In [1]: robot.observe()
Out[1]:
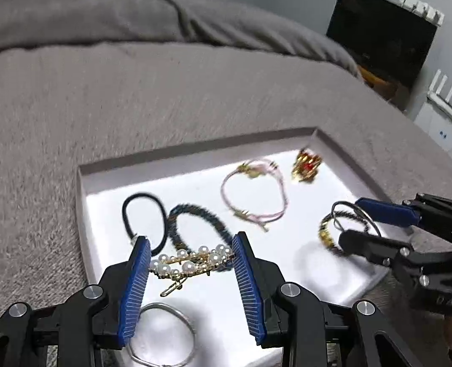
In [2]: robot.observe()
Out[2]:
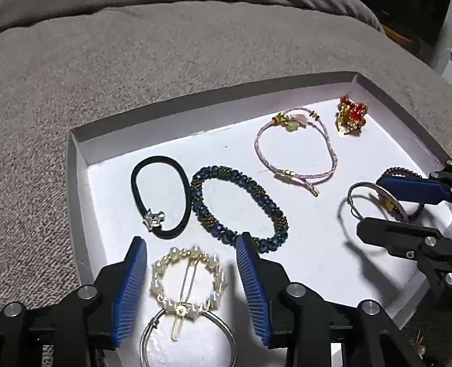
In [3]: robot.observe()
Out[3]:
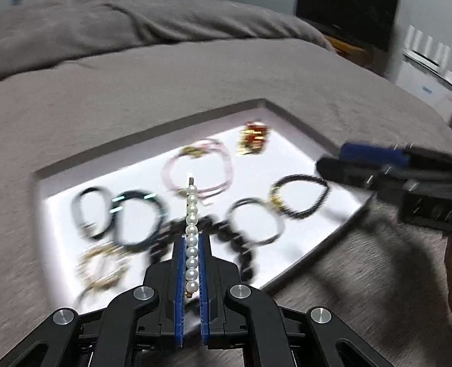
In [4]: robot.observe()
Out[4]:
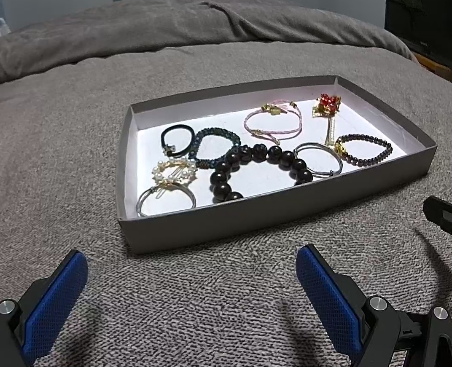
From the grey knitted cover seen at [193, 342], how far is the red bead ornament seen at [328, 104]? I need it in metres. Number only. 0.298
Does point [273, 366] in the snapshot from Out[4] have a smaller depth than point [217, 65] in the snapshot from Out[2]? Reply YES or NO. YES
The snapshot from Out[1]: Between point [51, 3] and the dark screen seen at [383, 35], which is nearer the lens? point [51, 3]
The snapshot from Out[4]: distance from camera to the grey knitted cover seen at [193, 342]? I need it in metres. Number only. 0.116
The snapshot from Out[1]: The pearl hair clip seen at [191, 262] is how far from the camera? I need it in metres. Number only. 0.128
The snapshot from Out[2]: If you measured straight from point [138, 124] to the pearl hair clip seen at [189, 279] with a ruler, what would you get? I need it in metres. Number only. 0.109
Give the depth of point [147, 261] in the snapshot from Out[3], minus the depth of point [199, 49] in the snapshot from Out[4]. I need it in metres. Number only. -0.408
